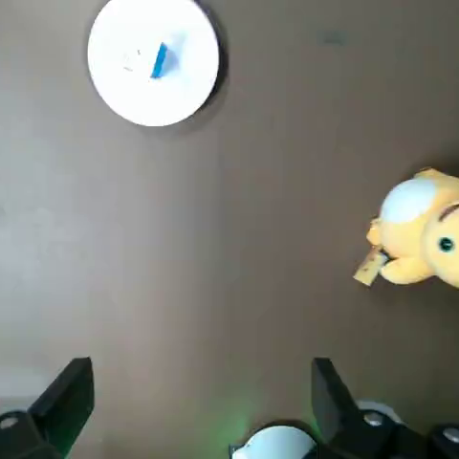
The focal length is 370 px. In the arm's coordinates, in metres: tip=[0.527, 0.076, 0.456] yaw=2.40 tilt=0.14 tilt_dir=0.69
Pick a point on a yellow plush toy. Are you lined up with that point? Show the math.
Yellow plush toy: pixel (442, 227)
Where the gripper would land: (226, 194)
Offset right in the picture ≈ 0.248 m
Offset up in the picture ≈ -0.012 m
Picture right, in the arm's axes = (cos(yaw), sin(yaw)) = (cos(2.40), sin(2.40)) = (-0.737, 0.675)
Picture up, in the arm's axes = (-sin(yaw), cos(yaw)) = (-0.675, -0.737)
Move = offset right × picture right + offset up × picture up = 0.248 × (-0.737, 0.675) + (-0.012) × (-0.675, -0.737) = (-0.175, 0.176) m
Target = tip + move = (0.527, 0.076) + (-0.175, 0.176) = (0.352, 0.252) m
Length of the move = √((-0.175)² + 0.176²) = 0.248 m
Lined up (within 0.02 m)? 0.248 ≥ 0.02, so no
